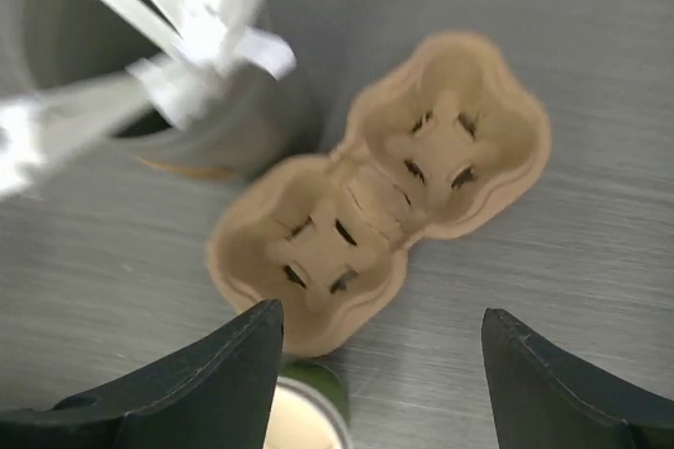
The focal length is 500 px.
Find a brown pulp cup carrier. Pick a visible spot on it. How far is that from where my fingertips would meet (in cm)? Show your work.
Where the fingertips would meet: at (380, 319), depth ≈ 14.9 cm
Brown pulp cup carrier: at (445, 142), depth ≈ 32.4 cm
Forward = object depth − fingertip depth = 32.4 − 14.9 = 17.5 cm
Right of the fingertips ≈ 3.9 cm
Down from the fingertips ≈ -9.4 cm
Straight-line distance = √(forward² + right² + down²) = √(17.5² + 3.9² + (-9.4)²) = 20.2 cm
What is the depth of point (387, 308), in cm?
35.4
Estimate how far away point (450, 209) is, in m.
0.304
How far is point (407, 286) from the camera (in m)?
0.353
